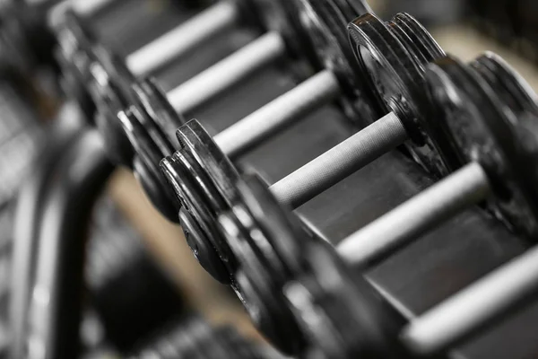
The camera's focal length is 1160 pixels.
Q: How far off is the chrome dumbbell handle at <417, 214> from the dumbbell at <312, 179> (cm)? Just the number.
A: 11
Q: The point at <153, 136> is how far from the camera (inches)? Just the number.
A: 42
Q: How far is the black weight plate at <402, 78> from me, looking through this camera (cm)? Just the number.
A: 95
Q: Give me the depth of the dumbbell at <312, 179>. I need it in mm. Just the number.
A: 1012
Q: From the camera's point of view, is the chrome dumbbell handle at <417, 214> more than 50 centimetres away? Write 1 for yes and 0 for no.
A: 1
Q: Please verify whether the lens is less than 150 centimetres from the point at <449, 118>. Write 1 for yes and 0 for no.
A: 1
